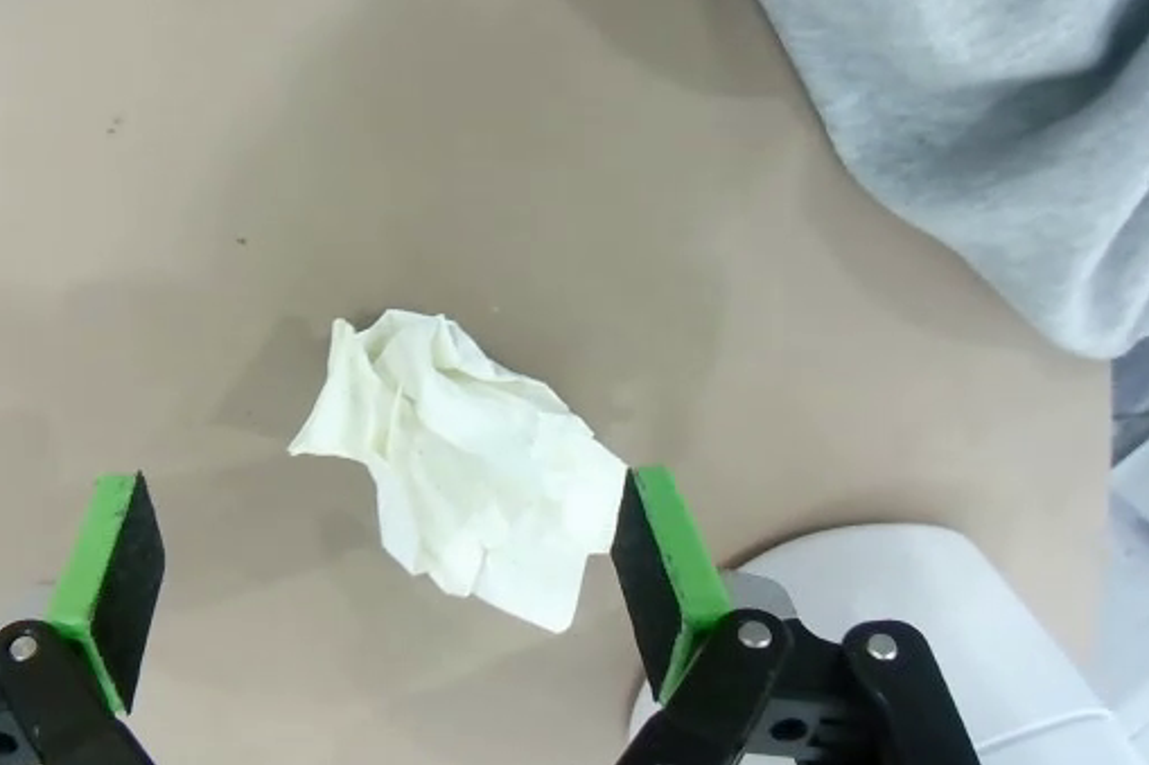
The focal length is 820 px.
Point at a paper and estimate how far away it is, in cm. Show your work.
Pixel: (500, 490)
Endpoints: (327, 376), (588, 554)
Span in the image = √((588 − 327)² + (554 − 376)²) = 316 px
True span ≈ 7.4 cm
Distance = focal length × true span / span in the image = 820 × 7.4 / 316 = 19.2 cm
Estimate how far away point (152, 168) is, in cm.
16.5
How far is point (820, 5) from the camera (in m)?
0.133
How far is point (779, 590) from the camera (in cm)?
11.2
